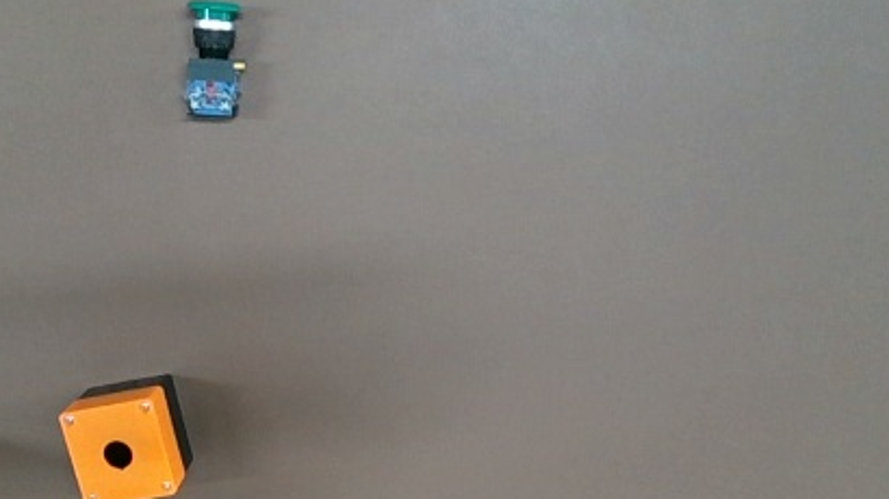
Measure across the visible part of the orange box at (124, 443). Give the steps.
Actual size ≈ 8.4 cm
Opposite edges: (71, 457), (182, 429)
Size in the image = sqrt((182 - 71)^2 + (457 - 429)^2) = 114 px
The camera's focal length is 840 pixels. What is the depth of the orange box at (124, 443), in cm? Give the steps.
Distance = focal length * actual size / size in the image = 840 * 8.4 / 114 = 61.9 cm
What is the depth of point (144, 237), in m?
0.643
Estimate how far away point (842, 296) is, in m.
0.647
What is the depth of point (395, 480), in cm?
69.2
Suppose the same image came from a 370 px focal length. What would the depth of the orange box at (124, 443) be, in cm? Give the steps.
Distance = focal length * actual size / size in the image = 370 * 8.4 / 114 = 27.3 cm
